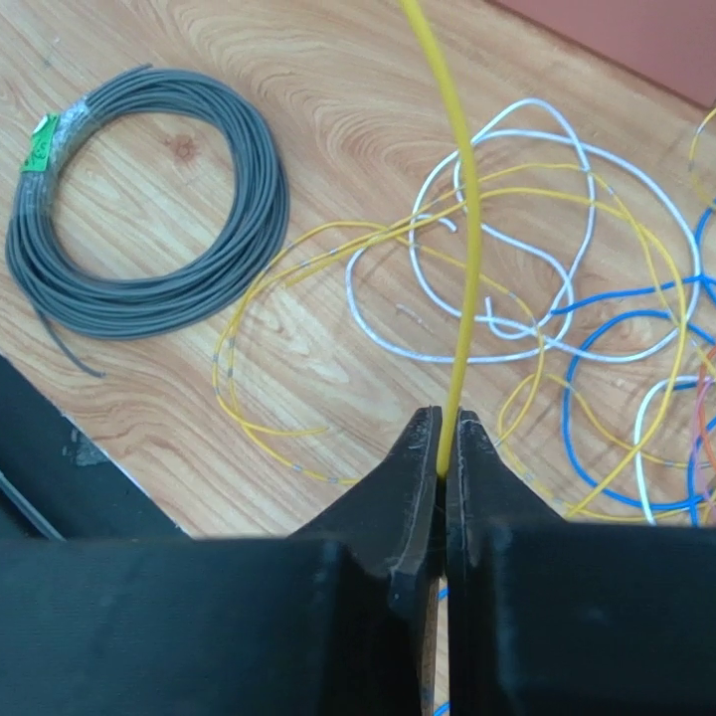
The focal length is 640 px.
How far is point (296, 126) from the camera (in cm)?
28.4
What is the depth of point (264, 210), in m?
0.26
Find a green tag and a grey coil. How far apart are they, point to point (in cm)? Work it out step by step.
Green tag: pixel (41, 137), depth: about 27.9 cm
Grey coil: pixel (116, 309), depth: about 25.4 cm
Offset across the image: about 9.1 cm
Depth offset = 27.9 - 25.4 = 2.5 cm
Straight-line distance = sqrt(offset across the image^2 + depth offset^2) = sqrt(9.1^2 + 2.5^2) = 9.4 cm
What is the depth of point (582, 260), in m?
0.26
